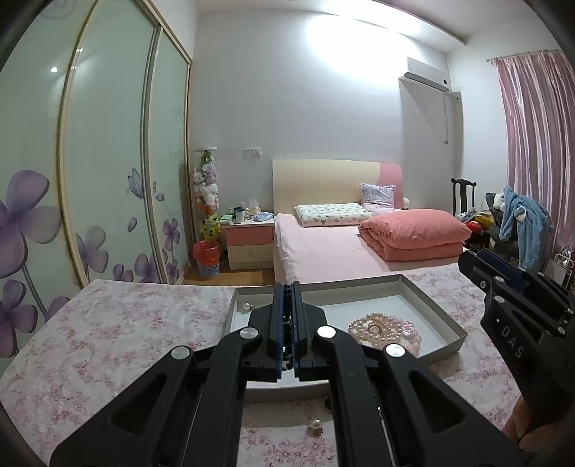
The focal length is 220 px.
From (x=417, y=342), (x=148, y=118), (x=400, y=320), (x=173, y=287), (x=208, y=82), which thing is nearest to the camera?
(x=417, y=342)

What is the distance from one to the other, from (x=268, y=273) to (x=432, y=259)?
1.407 m

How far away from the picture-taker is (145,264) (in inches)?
50.10

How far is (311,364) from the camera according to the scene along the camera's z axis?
6.6 centimetres

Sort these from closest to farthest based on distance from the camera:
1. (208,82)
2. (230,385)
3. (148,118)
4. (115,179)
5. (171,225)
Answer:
(230,385) < (115,179) < (148,118) < (171,225) < (208,82)

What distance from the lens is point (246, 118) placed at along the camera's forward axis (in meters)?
2.027

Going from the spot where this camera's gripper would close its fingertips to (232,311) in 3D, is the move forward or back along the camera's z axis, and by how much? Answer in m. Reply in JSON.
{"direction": "forward", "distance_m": 0.193}

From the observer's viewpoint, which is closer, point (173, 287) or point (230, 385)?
point (230, 385)

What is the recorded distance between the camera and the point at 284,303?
0.108 metres

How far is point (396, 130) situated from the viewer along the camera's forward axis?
2196mm

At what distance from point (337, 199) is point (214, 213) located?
1.267 metres

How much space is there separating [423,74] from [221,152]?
269.5 cm

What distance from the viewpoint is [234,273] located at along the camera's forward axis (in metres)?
2.036

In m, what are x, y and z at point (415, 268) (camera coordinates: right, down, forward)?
(0.752, 0.202, 1.132)

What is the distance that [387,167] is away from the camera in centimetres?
224.6

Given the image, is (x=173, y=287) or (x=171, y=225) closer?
(x=173, y=287)

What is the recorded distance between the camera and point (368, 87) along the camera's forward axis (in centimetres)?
202.8

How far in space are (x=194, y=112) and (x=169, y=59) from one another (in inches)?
28.08

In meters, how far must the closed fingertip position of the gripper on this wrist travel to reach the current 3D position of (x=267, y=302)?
0.258

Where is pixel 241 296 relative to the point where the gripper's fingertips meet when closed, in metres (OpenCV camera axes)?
(-0.078, 0.075, 0.239)

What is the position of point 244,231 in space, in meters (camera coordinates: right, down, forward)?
(-0.383, -0.022, 1.993)

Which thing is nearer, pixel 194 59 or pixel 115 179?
pixel 115 179

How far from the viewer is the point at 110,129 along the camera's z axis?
0.812 m

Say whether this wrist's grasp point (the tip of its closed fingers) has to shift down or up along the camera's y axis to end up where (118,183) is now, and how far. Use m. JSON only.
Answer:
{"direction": "up", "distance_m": 0.321}

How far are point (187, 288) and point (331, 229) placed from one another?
4.947 feet

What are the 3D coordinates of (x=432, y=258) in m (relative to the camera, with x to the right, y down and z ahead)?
(0.933, 0.162, 1.198)

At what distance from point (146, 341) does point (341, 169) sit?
88.85 inches
